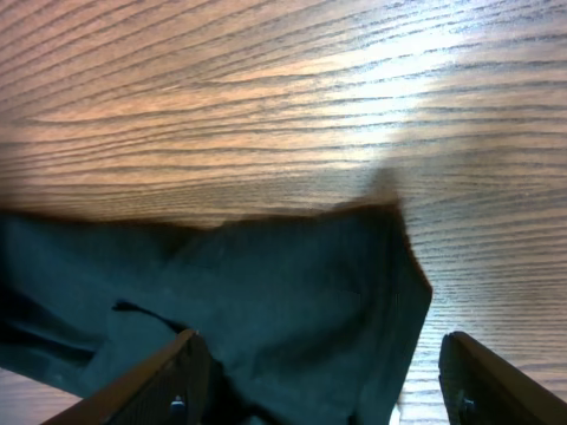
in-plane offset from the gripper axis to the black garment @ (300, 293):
Left: 1.1 centimetres and down: 4.3 centimetres
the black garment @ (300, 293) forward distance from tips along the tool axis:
8.1 centimetres
